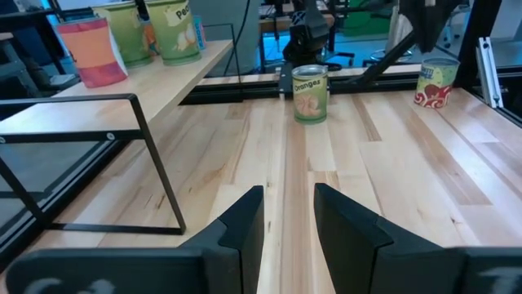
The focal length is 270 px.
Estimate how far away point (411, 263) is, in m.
0.046
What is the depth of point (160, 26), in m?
0.408
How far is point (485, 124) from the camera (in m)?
0.466
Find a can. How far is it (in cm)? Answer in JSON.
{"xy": [308, 74], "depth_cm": 48.9}
